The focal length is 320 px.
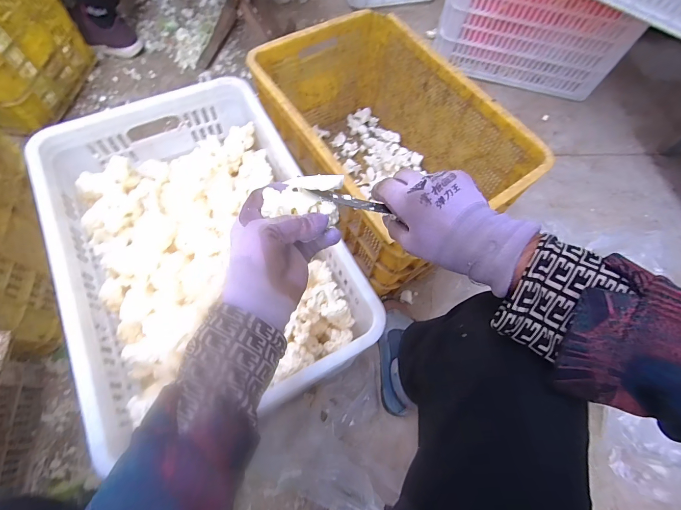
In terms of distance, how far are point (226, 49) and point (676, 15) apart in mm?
1243

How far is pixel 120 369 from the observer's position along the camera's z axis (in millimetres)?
439

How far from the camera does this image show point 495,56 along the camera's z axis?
1077 millimetres

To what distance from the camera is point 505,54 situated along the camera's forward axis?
106.8cm

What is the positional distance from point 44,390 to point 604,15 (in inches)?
64.63

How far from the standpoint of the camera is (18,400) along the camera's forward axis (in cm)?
55.2

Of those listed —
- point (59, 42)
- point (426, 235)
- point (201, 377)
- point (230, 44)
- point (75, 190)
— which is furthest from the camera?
point (230, 44)

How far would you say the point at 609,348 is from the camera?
0.216 metres

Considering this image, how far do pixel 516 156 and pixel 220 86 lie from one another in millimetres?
582

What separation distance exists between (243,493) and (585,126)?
1414mm

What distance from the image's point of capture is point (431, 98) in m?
0.743

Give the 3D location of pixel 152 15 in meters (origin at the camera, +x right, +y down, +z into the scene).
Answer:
(-0.706, -0.894, 1.195)

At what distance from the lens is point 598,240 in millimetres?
649

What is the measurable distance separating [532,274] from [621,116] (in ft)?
4.371

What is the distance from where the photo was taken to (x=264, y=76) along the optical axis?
626 millimetres

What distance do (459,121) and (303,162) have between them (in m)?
0.354

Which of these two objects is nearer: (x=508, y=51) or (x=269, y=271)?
(x=269, y=271)

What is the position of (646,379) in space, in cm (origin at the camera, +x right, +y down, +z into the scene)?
(20.4, 8.4, 21.4)

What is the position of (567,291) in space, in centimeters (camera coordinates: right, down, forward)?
(16.1, 2.6, 22.9)

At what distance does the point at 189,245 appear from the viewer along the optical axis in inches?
19.06

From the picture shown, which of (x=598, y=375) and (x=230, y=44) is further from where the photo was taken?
(x=230, y=44)

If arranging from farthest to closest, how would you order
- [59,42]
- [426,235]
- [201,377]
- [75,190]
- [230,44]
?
1. [230,44]
2. [59,42]
3. [75,190]
4. [426,235]
5. [201,377]

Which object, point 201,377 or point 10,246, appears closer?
point 201,377
